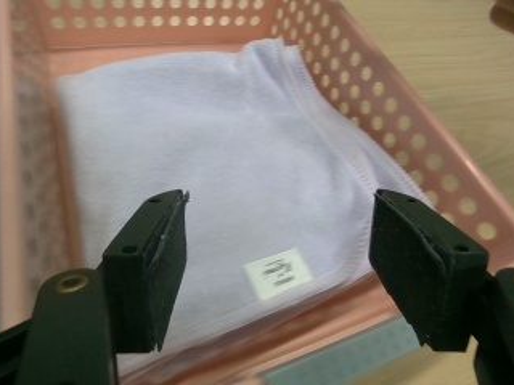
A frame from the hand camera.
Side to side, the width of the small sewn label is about 0.7 in.
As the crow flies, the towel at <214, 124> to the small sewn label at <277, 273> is 4.0 in.
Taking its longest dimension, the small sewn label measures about 1.1 in.
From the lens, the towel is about 8.6 in away.
